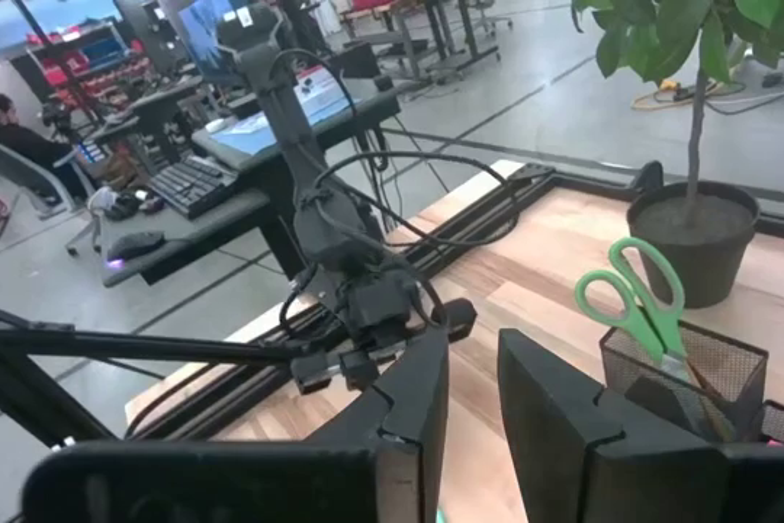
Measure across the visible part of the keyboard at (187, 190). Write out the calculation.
Real size ≈ 15.0 cm
Edges: (172, 206), (214, 164)
Size in pixels = sqrt((214 - 172)^2 + (206 - 164)^2) = 59 px
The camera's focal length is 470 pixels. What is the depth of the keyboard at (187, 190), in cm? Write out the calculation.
Depth = focal length * real size / size in pixels = 470 * 15.0 / 59 = 119.5 cm
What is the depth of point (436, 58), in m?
5.284
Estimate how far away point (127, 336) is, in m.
0.487
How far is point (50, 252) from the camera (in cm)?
416.0
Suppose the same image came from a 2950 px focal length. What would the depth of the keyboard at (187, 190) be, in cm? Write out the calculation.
Depth = focal length * real size / size in pixels = 2950 * 15.0 / 59 = 750.0 cm
